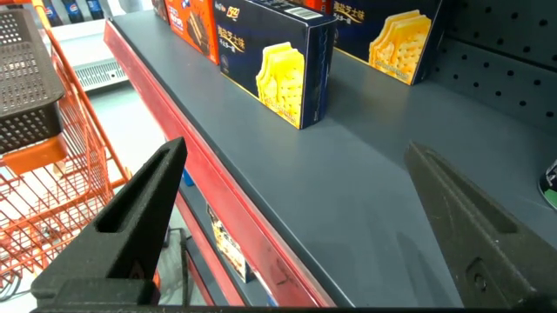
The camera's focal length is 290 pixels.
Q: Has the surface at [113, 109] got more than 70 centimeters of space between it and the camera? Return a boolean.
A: True
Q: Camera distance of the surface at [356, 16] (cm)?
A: 42
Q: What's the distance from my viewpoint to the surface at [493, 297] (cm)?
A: 7
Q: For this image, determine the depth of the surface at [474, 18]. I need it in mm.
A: 338
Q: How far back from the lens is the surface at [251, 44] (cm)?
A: 34
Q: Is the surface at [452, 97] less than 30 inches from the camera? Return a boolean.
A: True
